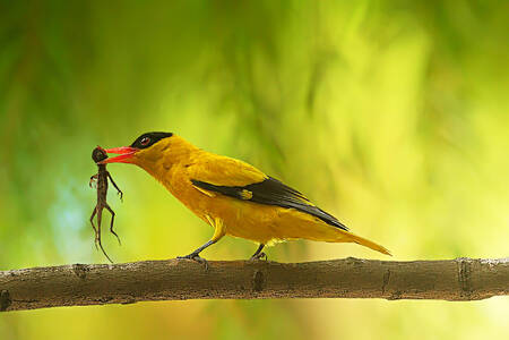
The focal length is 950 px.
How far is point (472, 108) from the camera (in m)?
0.81
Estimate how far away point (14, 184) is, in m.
0.82
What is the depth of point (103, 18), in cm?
79.4
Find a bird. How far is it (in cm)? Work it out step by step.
Pixel: (232, 195)
Edges: (105, 150), (390, 254)
Apparent size = √((390 - 105)² + (254 - 150)²) = 303 px
Actual size ≈ 25.5 cm
Distance = focal length · actual size / apparent size = 950 · 25.5 / 303 = 80.0 cm
